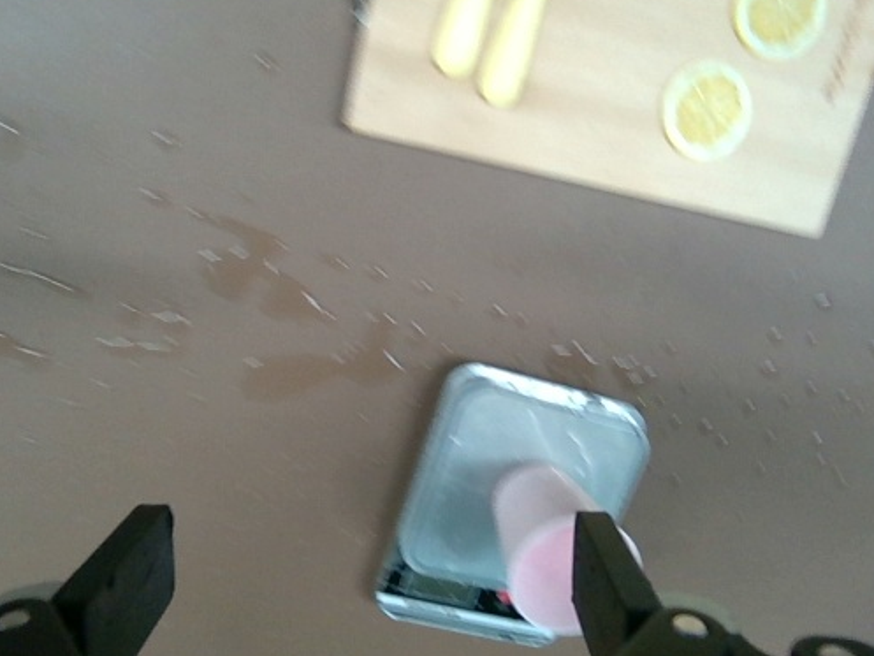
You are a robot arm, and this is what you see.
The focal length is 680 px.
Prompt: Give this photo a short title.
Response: Cup and lemon slices on a wet surface

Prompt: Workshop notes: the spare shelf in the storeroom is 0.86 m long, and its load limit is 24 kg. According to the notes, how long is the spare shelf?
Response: 0.86 m

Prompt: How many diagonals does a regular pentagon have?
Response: A regular pentagon has five diagonals.

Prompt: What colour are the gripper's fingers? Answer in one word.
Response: Black

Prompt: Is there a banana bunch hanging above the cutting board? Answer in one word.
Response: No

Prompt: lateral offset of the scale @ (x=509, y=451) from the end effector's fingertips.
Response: Right 7.1 cm.

